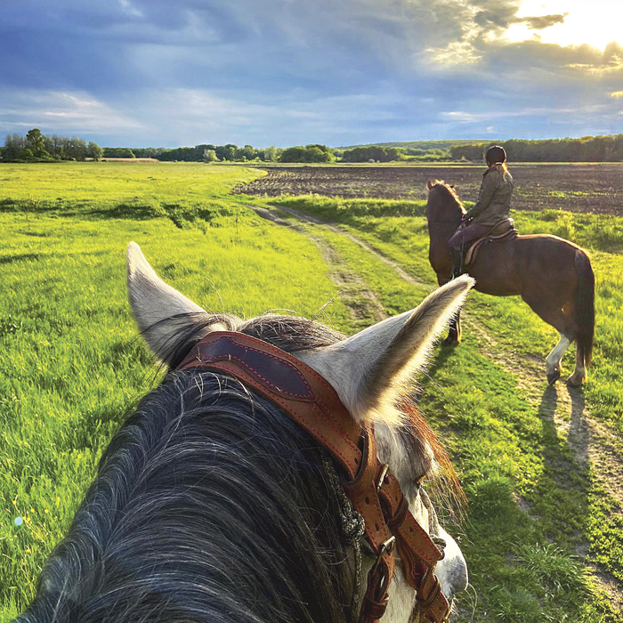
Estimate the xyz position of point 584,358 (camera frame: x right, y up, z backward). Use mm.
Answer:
(3738, -640, -5582)

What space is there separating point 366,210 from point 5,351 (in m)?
20.6

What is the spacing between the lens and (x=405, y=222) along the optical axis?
61.9 feet

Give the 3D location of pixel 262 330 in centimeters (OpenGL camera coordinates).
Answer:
(-14, -5, -114)

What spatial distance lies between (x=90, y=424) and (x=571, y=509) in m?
4.32

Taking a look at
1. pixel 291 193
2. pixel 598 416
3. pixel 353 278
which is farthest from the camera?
pixel 291 193

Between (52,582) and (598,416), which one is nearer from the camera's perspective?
(52,582)

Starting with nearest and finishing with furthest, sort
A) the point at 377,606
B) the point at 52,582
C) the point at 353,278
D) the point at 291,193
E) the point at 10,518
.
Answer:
the point at 52,582 → the point at 377,606 → the point at 10,518 → the point at 353,278 → the point at 291,193

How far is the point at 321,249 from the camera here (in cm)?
1468

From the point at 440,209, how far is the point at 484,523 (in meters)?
5.82

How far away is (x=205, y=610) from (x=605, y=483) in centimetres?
468

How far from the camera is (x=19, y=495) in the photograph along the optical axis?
2.52 meters

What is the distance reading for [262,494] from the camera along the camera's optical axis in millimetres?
865

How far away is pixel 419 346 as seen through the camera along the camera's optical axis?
2.90 ft

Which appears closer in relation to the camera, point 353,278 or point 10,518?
point 10,518

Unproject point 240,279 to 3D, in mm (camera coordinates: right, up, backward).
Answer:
(-1495, 687, -8609)

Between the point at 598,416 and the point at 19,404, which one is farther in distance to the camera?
the point at 598,416

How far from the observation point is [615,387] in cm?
556

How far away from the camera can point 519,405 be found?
17.3 ft

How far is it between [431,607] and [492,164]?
667 centimetres

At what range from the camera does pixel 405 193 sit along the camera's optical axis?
3466cm

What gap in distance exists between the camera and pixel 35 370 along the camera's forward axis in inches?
166

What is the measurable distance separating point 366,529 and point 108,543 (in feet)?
1.89
